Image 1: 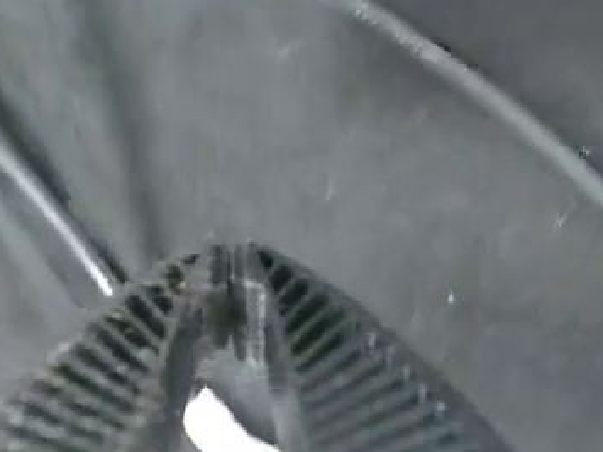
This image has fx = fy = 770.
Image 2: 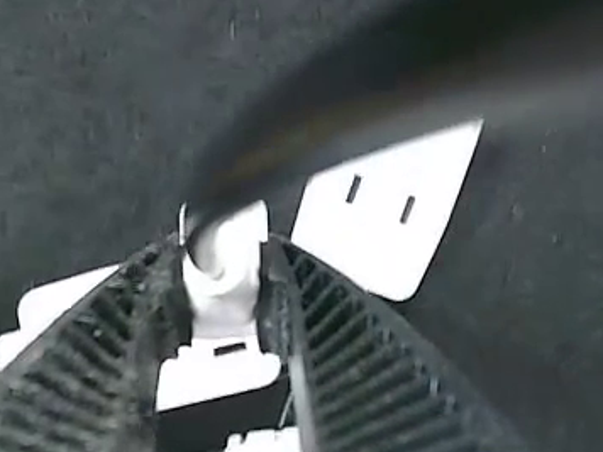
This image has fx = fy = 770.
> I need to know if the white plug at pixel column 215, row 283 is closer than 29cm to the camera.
yep
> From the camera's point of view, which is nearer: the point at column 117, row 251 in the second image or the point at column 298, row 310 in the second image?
It's the point at column 298, row 310 in the second image.
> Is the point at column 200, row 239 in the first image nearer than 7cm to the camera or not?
nope
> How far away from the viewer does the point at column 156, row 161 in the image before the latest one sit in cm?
About 15.8cm from the camera.
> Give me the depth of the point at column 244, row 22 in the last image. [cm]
17.6cm, roughly.
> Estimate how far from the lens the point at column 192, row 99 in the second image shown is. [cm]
Approximately 17.4cm.
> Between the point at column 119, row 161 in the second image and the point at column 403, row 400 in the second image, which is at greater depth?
The point at column 119, row 161 in the second image.
